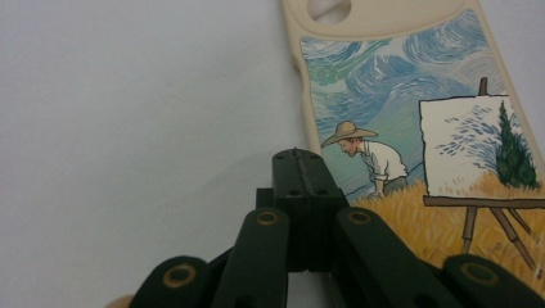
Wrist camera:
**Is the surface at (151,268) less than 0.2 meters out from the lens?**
Yes

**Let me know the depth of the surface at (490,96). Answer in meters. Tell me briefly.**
The camera sees the surface at (490,96) at a depth of 0.107 meters.

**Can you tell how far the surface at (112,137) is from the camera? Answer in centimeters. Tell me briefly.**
The surface at (112,137) sits 12.3 centimeters from the camera.

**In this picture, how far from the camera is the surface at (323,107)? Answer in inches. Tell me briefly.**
From the viewpoint of this photo, the surface at (323,107) is 4.4 inches away.

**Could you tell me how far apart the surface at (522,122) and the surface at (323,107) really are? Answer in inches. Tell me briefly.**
The distance separating the surface at (522,122) and the surface at (323,107) is roughly 2.9 inches.

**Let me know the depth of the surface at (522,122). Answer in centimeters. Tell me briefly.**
The camera sees the surface at (522,122) at a depth of 10.4 centimeters.

